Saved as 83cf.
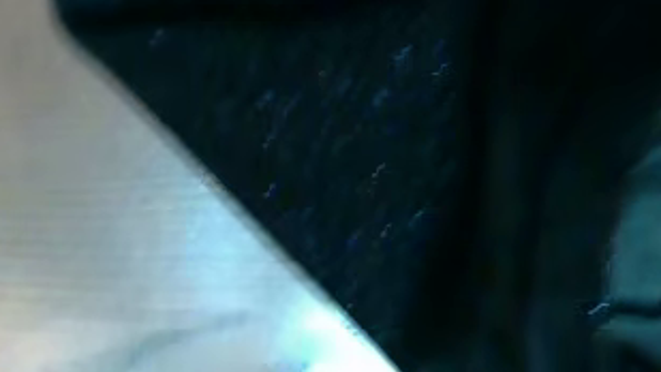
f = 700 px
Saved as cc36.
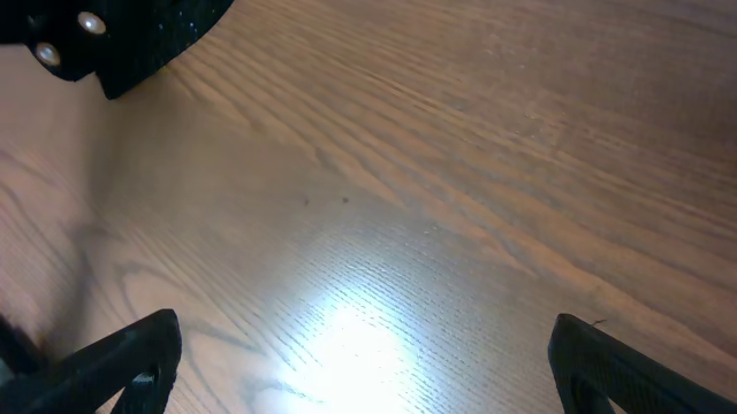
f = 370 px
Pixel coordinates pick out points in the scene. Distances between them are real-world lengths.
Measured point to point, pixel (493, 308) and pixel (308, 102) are 24 cm apart.
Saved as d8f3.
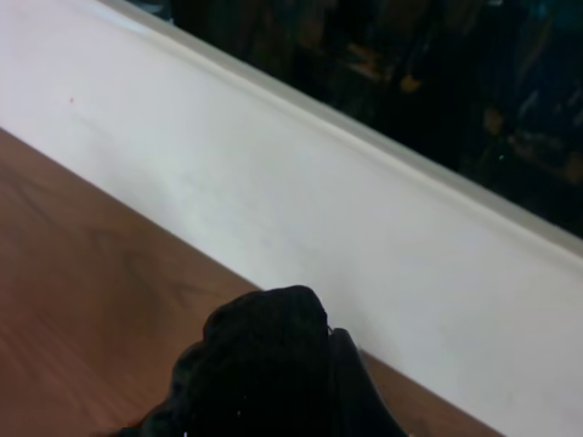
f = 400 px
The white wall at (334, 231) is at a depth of 67 cm.
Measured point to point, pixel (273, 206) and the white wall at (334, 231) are 12 cm apart.
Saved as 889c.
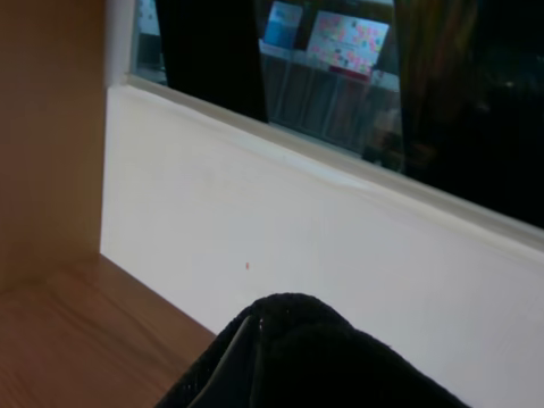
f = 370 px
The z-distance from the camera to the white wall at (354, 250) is 49 cm.
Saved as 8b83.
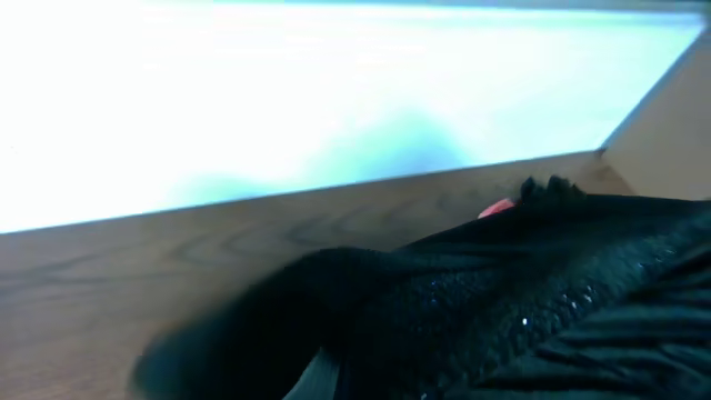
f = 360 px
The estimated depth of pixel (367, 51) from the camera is 55 cm.
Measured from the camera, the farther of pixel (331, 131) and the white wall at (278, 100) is pixel (331, 131).
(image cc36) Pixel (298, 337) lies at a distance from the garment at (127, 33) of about 39 cm.
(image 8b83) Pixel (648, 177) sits 91 cm from the camera.
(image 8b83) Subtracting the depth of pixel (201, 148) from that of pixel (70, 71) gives -15 cm.
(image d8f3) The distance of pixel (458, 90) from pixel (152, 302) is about 60 cm.
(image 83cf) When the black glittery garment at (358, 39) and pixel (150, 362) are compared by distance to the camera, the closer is the black glittery garment at (358, 39).
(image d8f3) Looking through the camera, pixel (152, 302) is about 70 cm away.
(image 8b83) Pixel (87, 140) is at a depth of 52 cm.
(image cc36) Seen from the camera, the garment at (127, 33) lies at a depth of 43 cm.
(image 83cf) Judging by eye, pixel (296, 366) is 32 cm from the camera.
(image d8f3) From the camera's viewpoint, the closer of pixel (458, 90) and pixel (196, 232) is pixel (458, 90).
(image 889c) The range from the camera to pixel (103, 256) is 78 cm.
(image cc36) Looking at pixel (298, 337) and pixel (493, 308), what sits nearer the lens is pixel (493, 308).
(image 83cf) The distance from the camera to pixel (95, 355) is 32 cm.
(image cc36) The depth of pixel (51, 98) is 49 cm.
